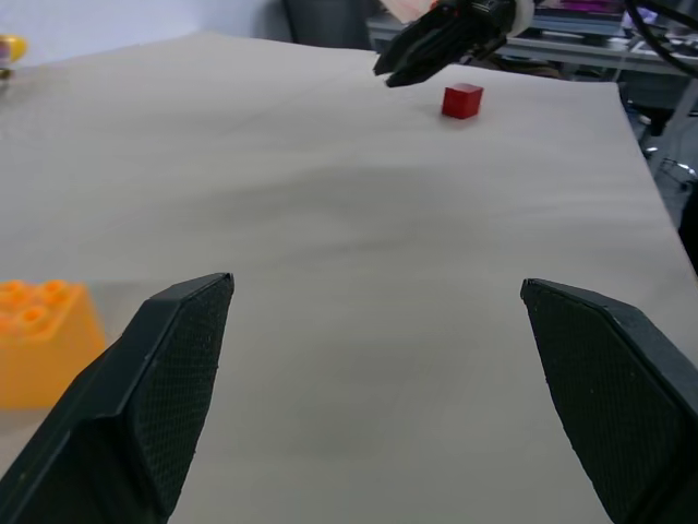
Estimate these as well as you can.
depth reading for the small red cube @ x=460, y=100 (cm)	48
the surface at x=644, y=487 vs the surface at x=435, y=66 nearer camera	surface at x=644, y=487
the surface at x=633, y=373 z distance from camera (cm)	6
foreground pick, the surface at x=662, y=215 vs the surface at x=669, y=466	surface at x=669, y=466
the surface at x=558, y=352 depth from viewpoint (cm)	9
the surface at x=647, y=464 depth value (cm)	6
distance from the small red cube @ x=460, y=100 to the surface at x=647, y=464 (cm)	48
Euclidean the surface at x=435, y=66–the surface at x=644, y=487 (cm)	33
